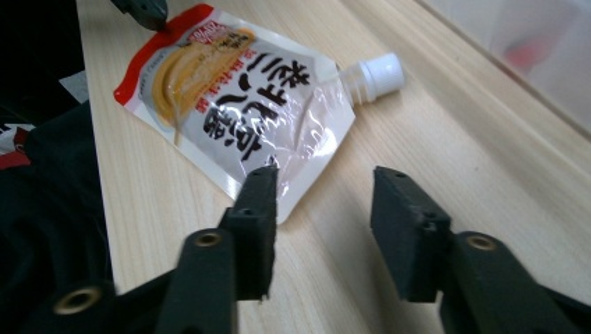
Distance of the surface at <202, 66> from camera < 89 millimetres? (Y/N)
N.
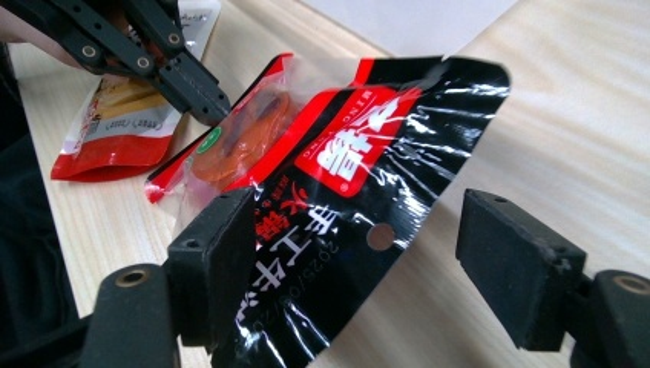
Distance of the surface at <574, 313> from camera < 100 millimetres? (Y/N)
Y.
